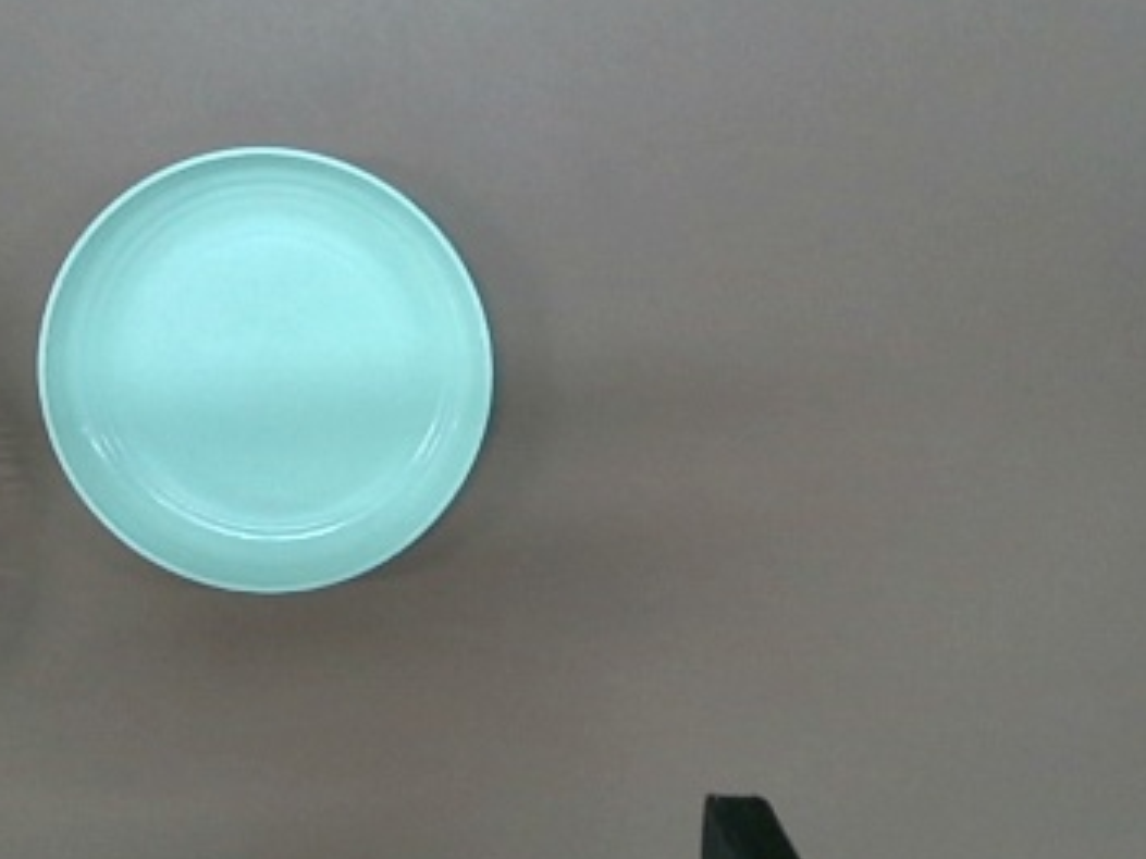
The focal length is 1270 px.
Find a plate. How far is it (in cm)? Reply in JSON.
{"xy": [266, 370], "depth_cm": 57.2}
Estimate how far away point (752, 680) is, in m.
0.605
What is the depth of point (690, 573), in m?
0.595
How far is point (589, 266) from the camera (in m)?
0.569
